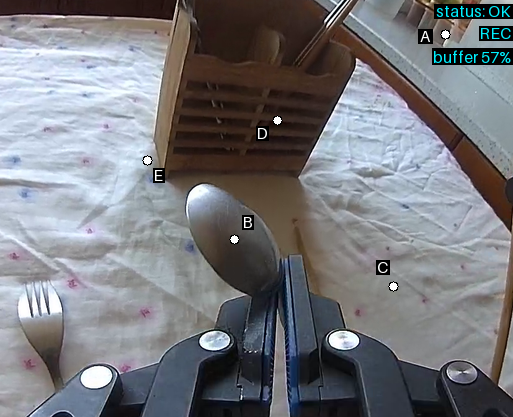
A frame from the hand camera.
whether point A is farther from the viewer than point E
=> yes
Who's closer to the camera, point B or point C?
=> point B
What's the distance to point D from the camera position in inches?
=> 12.7 inches
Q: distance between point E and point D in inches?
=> 4.7 inches
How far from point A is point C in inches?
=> 37.1 inches
